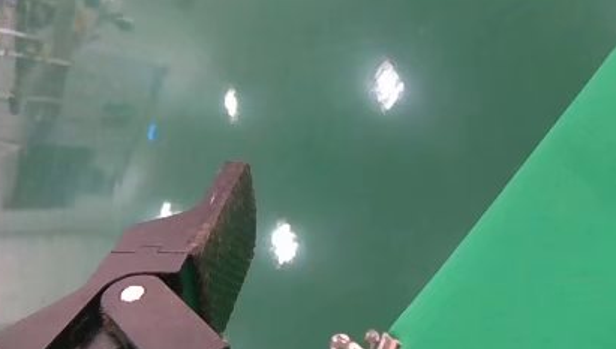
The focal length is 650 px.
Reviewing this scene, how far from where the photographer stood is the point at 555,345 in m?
0.379

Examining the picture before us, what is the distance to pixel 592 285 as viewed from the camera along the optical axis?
35.9 cm

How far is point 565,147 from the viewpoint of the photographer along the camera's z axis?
38.0 cm

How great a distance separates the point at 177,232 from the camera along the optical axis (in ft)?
0.437

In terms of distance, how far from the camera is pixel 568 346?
1.217ft

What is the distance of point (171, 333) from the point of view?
10.2cm

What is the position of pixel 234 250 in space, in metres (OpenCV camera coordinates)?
(-0.015, 0.017, 0.149)

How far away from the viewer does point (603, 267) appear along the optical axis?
13.91 inches

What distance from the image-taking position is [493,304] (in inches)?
16.64

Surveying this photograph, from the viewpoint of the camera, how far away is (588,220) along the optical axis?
0.364m
